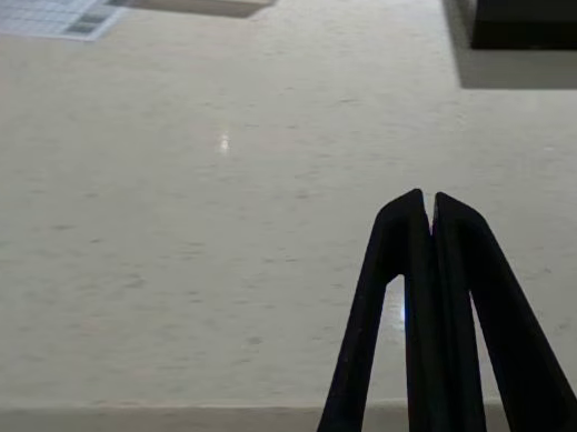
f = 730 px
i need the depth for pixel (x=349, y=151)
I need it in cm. 40.3
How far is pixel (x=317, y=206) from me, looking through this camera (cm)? 36.7
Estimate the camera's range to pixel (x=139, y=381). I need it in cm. 28.7
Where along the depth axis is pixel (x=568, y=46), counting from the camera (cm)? 47.7
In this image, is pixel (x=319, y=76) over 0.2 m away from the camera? Yes.
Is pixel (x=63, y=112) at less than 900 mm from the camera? Yes.
